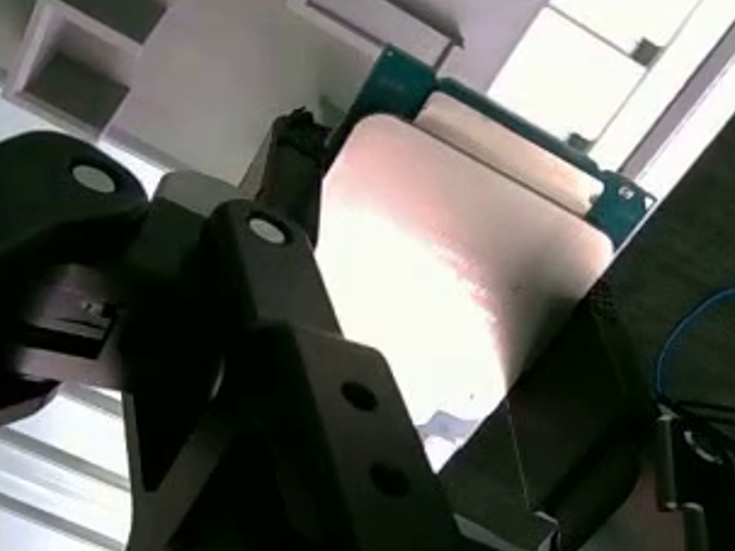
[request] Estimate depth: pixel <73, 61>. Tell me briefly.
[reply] Depth: 322 millimeters.
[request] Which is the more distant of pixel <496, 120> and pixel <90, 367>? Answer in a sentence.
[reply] My answer is pixel <496, 120>.
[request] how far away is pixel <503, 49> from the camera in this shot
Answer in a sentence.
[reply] It's about 322 millimeters away.
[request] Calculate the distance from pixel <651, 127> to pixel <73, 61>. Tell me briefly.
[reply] ~200 millimeters
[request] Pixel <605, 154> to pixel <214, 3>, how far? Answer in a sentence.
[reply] That's roughly 146 millimeters.
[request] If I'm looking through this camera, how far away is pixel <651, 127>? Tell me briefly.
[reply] 343 millimeters or so.
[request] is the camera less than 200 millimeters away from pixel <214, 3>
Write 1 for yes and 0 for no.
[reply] 0
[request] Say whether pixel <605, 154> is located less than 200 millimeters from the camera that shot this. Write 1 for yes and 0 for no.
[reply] 0
